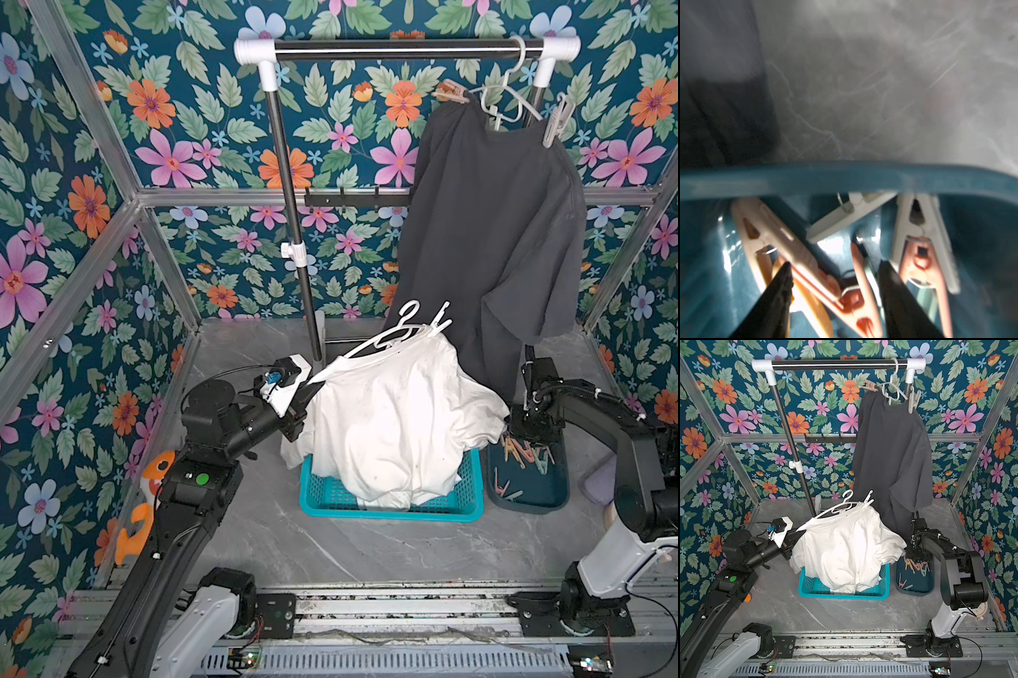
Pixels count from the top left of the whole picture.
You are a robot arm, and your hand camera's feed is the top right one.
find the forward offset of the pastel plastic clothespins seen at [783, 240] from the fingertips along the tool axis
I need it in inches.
0.4 inches

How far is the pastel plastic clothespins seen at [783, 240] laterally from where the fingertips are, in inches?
1.0 inches left

